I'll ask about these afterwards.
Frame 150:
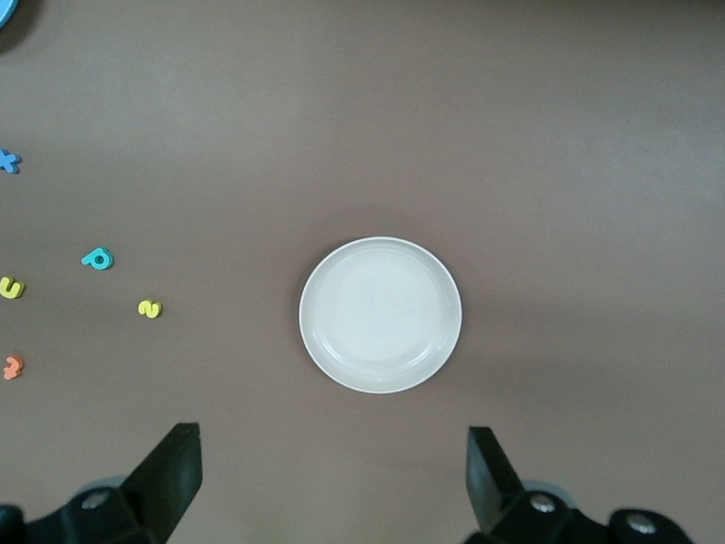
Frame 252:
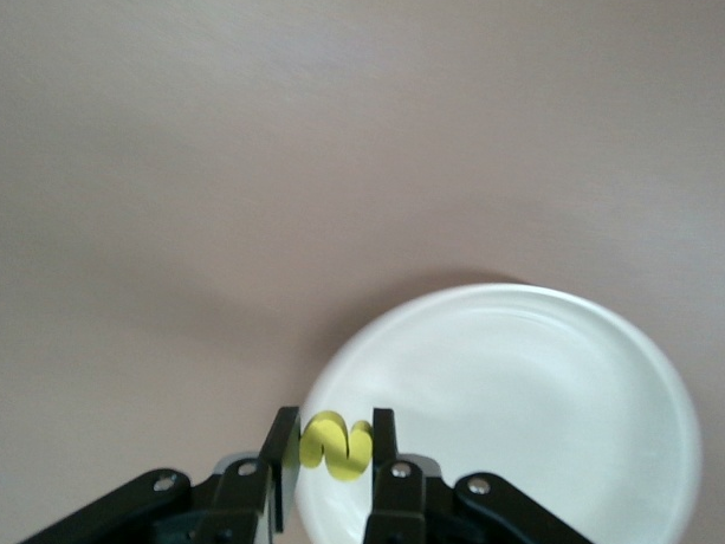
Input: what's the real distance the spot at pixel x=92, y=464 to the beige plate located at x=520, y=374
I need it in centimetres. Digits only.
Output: 24.7
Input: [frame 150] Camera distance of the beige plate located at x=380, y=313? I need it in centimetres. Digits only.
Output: 57.7
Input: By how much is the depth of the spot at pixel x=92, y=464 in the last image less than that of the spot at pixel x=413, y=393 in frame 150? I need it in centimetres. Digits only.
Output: 33.8
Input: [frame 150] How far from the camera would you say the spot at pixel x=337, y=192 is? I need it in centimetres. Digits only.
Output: 55.6
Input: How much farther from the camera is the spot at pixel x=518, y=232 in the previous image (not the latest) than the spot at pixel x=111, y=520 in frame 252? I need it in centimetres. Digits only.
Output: 46.4
